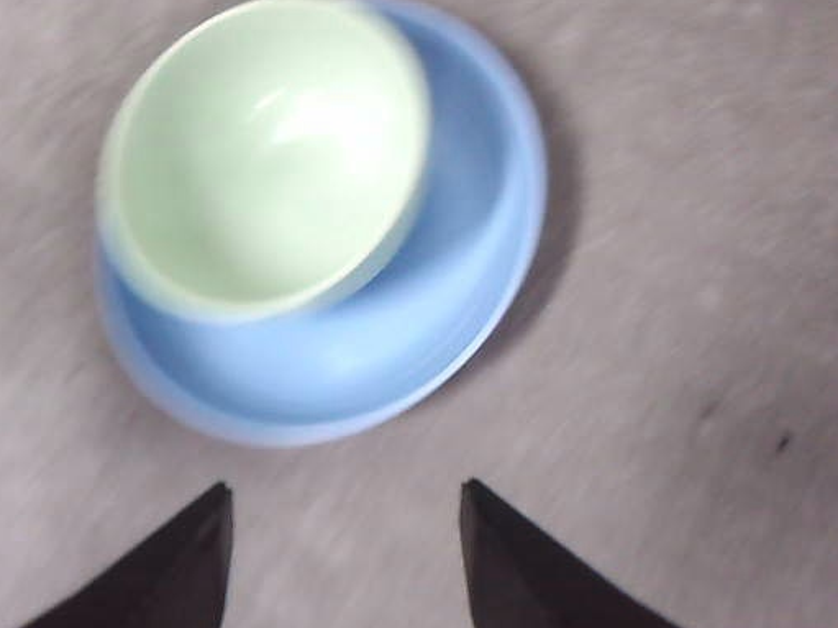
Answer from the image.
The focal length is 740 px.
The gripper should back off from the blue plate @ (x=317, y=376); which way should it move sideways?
Right
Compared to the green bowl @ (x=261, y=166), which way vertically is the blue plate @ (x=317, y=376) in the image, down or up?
Down
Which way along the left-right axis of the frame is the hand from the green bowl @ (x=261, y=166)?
Right
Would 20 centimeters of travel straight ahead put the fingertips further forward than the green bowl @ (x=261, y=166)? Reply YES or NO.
NO
